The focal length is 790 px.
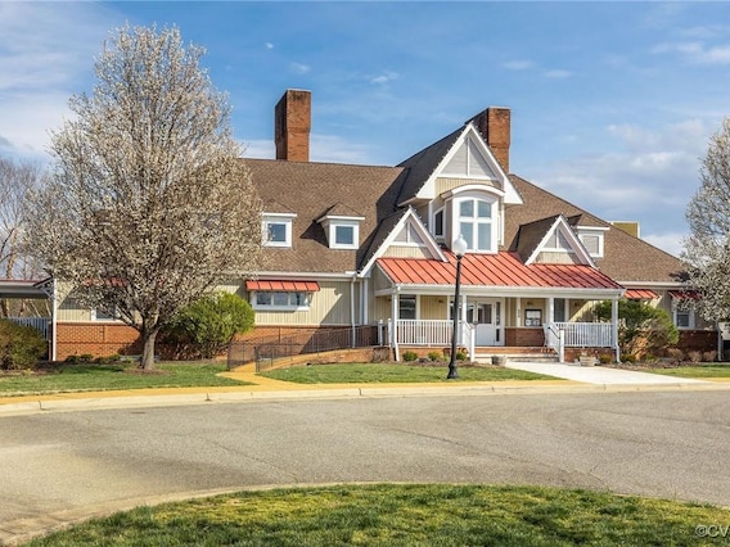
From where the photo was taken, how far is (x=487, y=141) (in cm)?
3925

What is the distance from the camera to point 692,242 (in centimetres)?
3325

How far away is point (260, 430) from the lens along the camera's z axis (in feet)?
41.0

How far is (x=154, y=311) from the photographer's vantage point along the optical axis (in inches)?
906

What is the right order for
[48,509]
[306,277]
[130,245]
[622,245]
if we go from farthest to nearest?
[622,245], [306,277], [130,245], [48,509]

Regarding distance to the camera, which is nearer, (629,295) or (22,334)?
(22,334)

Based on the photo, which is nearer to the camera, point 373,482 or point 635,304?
point 373,482

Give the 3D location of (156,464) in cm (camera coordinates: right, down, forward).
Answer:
(-254, 232, 962)

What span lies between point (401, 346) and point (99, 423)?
1669 cm

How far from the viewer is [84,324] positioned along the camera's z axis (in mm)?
29328

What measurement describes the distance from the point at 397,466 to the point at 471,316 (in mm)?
24085

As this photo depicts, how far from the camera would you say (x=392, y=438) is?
1173 centimetres

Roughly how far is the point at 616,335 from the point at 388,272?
9.36 metres

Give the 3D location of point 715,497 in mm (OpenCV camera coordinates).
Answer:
(3536, 2264, 7992)

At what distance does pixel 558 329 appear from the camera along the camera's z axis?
30.5m

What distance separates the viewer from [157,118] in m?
23.1

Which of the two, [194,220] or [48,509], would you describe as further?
[194,220]

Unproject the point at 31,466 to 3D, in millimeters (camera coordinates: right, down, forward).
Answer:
(-4005, 2323, 9508)

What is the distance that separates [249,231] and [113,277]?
4234 millimetres

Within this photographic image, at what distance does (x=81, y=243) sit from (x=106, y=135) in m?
3.12

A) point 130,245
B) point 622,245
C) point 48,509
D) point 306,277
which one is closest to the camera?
point 48,509

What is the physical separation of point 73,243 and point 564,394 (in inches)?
550

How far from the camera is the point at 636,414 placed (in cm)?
1509
